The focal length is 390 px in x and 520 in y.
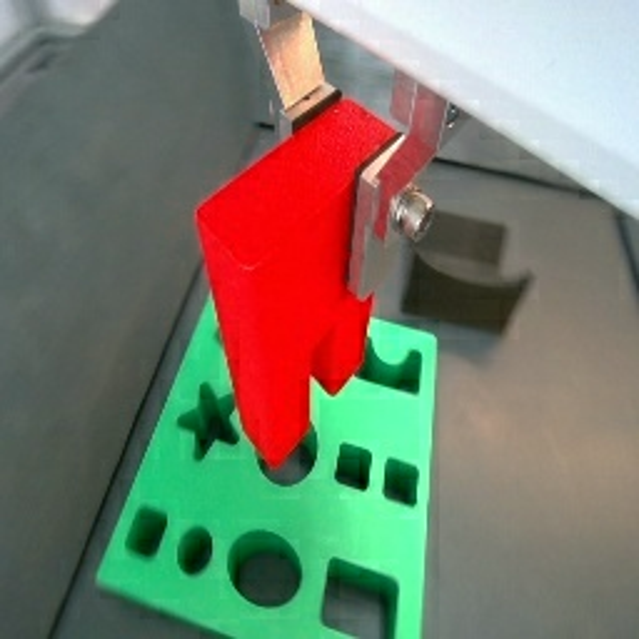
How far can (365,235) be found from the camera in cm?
12.7

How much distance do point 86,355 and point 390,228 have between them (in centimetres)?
31.4

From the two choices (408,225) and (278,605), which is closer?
(408,225)

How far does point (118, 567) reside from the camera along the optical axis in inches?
11.00

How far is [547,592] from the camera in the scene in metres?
0.322

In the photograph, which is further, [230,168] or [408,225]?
[230,168]

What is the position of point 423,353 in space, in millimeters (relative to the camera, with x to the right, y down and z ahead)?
(105, 22, 371)

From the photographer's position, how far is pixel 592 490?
0.362 meters

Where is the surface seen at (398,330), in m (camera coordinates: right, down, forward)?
(0.084, 0.006, 0.382)

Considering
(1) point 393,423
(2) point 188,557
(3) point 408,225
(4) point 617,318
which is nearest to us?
(3) point 408,225

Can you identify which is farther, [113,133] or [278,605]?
[113,133]

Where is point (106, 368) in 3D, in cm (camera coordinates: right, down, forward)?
(-18.9, 3.2, 35.7)

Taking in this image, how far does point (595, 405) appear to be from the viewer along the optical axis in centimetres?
40.3

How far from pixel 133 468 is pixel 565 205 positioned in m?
0.598

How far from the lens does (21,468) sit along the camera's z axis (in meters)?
0.284

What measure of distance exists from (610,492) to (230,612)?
1.143 ft

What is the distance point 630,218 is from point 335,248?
594 millimetres

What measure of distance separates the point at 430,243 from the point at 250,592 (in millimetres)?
355

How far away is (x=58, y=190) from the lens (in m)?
0.326

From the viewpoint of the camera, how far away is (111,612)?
1.015ft

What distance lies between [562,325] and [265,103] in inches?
19.78

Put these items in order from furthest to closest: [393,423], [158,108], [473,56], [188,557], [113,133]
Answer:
[158,108]
[113,133]
[393,423]
[188,557]
[473,56]

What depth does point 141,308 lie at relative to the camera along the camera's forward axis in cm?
40.0
